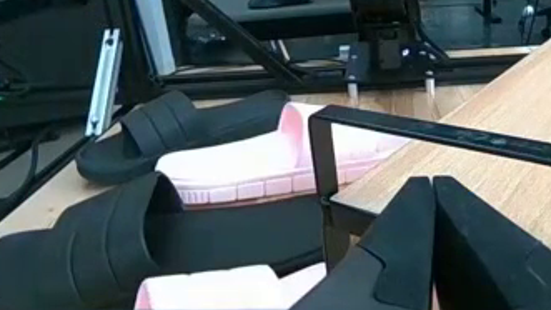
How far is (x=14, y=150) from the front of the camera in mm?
719

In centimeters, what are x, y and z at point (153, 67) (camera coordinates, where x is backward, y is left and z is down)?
(-83.2, 17.3, -13.0)

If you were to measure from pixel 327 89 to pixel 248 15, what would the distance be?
1.168 ft

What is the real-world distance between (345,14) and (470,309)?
0.97 meters

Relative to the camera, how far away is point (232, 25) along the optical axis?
29.58 inches

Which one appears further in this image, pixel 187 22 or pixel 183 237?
pixel 187 22

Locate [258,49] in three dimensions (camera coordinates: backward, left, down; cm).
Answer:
(-75.5, 2.1, -14.6)

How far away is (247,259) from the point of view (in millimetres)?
387

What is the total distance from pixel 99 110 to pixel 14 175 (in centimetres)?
13.4

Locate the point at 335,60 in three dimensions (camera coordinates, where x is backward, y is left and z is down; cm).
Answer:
(-81.6, -9.2, -14.3)

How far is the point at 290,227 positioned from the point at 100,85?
0.43m

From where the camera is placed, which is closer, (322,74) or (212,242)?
(212,242)

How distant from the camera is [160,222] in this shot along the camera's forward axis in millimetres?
435

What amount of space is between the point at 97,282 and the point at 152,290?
8.4 centimetres

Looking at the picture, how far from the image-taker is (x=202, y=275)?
1.055 feet

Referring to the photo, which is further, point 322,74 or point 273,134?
point 322,74

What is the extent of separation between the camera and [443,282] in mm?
88

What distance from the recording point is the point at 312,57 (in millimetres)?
911

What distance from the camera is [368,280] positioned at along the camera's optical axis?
6.5 centimetres

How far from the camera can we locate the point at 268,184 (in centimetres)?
50.3

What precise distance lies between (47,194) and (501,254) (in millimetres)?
568

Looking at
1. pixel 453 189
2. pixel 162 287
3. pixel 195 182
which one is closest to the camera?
pixel 453 189

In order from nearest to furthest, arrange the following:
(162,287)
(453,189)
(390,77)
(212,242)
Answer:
1. (453,189)
2. (162,287)
3. (212,242)
4. (390,77)
